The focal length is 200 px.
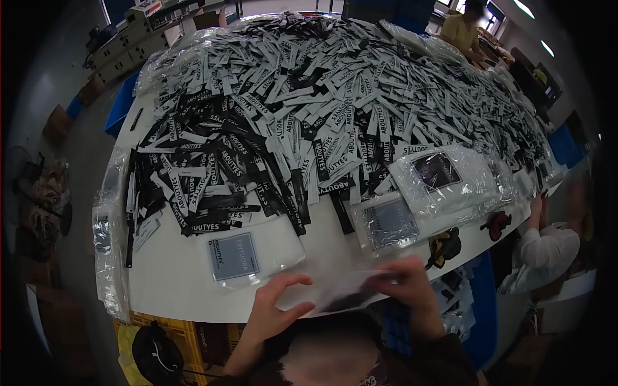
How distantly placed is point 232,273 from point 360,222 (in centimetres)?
28.5

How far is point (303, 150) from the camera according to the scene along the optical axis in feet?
1.536

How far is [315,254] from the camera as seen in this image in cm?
39.6

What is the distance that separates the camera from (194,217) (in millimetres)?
397

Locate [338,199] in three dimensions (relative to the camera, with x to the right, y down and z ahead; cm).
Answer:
(7.4, 1.7, 44.0)

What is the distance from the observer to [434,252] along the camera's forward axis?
1.261 ft

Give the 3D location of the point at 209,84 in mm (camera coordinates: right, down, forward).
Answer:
(-282, -314, 465)

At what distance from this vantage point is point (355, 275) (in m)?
0.377

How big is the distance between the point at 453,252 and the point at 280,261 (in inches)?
16.70

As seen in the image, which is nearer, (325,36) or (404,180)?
(404,180)

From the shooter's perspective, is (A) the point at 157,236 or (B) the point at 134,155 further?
(B) the point at 134,155

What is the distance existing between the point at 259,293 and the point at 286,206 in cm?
19.2

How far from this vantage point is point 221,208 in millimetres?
404

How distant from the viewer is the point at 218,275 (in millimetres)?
358

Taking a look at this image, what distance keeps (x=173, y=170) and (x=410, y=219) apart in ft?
1.852

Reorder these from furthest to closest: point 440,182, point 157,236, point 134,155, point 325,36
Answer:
point 325,36 → point 134,155 → point 157,236 → point 440,182

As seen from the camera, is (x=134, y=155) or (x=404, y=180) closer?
(x=404, y=180)

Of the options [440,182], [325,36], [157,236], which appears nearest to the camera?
[440,182]

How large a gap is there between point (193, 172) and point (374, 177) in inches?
16.77

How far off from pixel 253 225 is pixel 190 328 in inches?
13.78

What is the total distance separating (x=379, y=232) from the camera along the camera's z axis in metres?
0.371

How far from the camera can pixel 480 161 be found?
1.090 ft

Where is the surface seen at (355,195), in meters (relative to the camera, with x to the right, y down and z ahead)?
(0.106, 0.008, 0.415)
